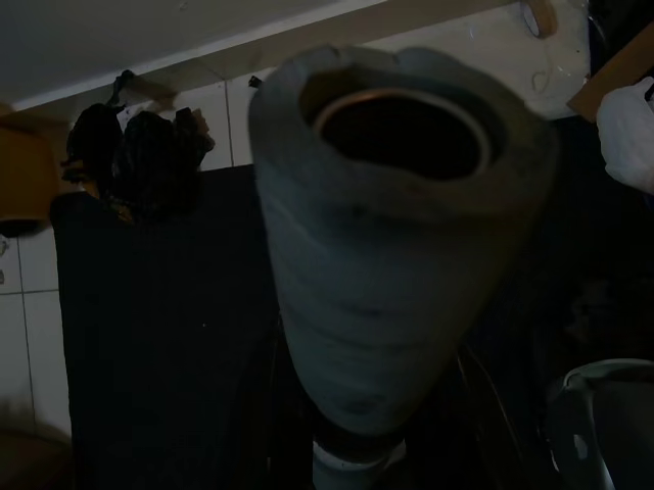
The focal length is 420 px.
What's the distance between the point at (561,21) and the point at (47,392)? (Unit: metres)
1.220
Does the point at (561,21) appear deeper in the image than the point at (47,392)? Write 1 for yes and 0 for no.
0
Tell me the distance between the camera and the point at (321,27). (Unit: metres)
0.624
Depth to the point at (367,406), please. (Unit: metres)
0.061
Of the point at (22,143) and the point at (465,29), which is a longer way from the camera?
point at (22,143)
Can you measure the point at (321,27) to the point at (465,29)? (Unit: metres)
0.222
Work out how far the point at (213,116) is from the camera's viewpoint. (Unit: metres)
0.792
